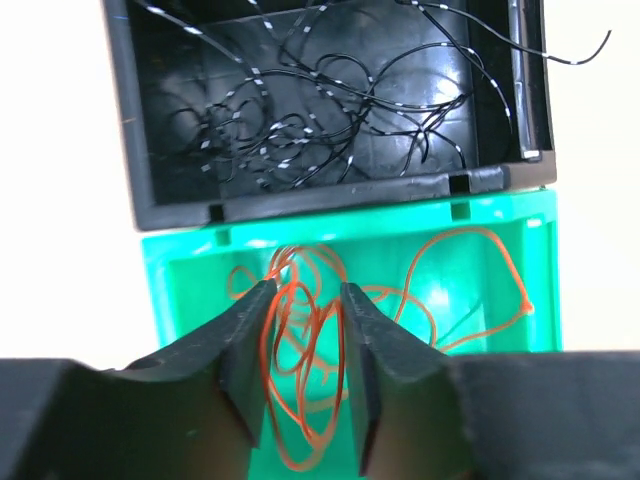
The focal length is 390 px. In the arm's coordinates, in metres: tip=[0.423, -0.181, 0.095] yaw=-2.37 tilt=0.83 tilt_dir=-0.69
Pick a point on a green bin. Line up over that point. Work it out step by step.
Green bin: at (463, 280)
Spot straight below the gripper: (328, 265)
Error right in the picture: about 0.076 m
Error up in the picture: about -0.009 m
Picture right, in the arm's axes = (cos(yaw), sin(yaw)) = (cos(-2.37), sin(-2.37)) = (-0.717, -0.697)
Picture up, in the arm's axes = (-sin(yaw), cos(yaw)) = (0.697, -0.717)
Move = error right * picture right + error up * picture up = 0.076 * (-0.717, -0.697) + (-0.009) * (0.697, -0.717) = (-0.061, -0.047) m
Target = tip + move = (0.423, -0.181) + (-0.061, -0.047) = (0.362, -0.228) m
Distance to move = sqrt((-0.061)^2 + (-0.047)^2) = 0.077 m
Already lined up (within 0.02 m)? 0.077 >= 0.02, so no
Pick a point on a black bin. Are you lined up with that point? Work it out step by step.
Black bin: at (172, 75)
Spot straight below the gripper: (328, 265)
Error right in the picture: about -0.064 m
Error up in the picture: about 0.092 m
Picture right, in the arm's axes = (cos(yaw), sin(yaw)) = (cos(-2.37), sin(-2.37)) = (-0.717, -0.697)
Picture up, in the arm's axes = (-sin(yaw), cos(yaw)) = (0.697, -0.717)
Move = error right * picture right + error up * picture up = -0.064 * (-0.717, -0.697) + 0.092 * (0.697, -0.717) = (0.110, -0.021) m
Target = tip + move = (0.423, -0.181) + (0.110, -0.021) = (0.533, -0.202) m
Distance to move = sqrt(0.110^2 + (-0.021)^2) = 0.112 m
Lined up (within 0.02 m)? 0.112 >= 0.02, so no
